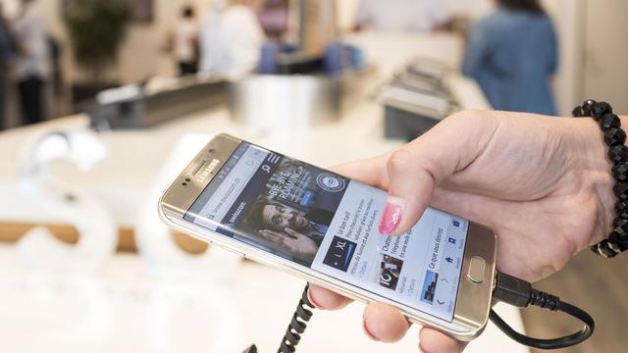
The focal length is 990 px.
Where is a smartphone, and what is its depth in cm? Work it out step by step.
Position in the image: (336, 234)
Opposite edges: (180, 176), (489, 293)
Size in the image = sqrt((489 - 180)^2 + (293 - 176)^2) = 330 px
True size ≈ 13.7 cm
Distance from the camera = focal length * true size / size in the image = 990 * 13.7 / 330 = 41.1 cm
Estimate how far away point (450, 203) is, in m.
0.496
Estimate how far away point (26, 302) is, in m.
0.517
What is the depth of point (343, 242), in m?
0.409
